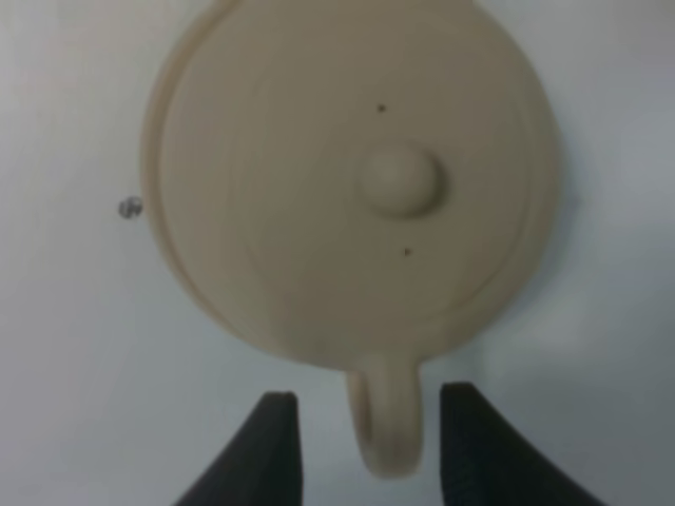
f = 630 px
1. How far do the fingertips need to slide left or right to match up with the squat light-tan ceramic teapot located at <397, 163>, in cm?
right: 1.1
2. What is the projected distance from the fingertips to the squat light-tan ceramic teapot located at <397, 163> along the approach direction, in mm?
54
